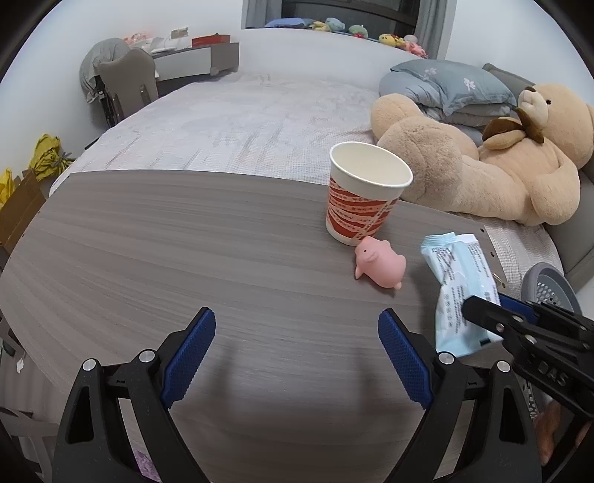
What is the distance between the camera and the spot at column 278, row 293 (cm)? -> 17.9 centimeters
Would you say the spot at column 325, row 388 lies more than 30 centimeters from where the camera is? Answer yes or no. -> No
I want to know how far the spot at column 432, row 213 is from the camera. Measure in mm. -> 266 millimeters
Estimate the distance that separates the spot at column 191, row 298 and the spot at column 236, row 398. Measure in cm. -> 8.5 centimeters
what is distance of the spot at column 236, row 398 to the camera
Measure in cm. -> 12.5 centimeters
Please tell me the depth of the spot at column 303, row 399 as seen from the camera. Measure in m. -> 0.129 meters
